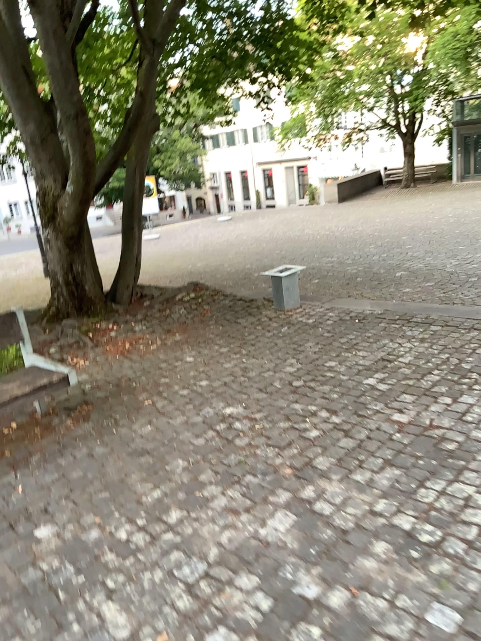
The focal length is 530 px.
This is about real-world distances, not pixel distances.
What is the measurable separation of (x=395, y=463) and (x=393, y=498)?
0.89 ft

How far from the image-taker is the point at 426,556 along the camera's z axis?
76.9 inches

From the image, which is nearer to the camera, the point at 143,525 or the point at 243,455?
the point at 143,525

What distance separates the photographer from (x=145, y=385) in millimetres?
3932

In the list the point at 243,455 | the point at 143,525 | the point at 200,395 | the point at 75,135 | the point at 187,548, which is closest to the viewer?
the point at 187,548

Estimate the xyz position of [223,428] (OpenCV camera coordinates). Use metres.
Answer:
(-0.11, 0.64, 3.13)

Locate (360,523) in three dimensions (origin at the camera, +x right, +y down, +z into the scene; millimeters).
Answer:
(483, 829, 2160)

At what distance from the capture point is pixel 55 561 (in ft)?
7.16

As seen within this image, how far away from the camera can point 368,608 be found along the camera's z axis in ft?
5.77

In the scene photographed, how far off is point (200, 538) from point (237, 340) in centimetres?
259

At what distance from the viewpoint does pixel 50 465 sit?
2945 millimetres

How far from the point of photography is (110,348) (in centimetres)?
491

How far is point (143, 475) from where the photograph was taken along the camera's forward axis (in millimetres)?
2727

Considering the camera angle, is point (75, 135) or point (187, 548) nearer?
point (187, 548)

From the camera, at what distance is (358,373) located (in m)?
3.66

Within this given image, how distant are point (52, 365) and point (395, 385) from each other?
2126 millimetres

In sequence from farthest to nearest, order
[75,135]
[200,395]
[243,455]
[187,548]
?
[75,135], [200,395], [243,455], [187,548]

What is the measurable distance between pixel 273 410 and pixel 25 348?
5.47 feet

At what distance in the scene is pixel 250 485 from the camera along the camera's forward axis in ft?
8.25

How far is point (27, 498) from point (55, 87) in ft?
10.8

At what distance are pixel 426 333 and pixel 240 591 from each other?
9.63ft

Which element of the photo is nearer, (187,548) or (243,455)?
(187,548)

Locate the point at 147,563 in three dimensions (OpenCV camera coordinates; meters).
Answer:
(-0.37, 0.96, 2.10)
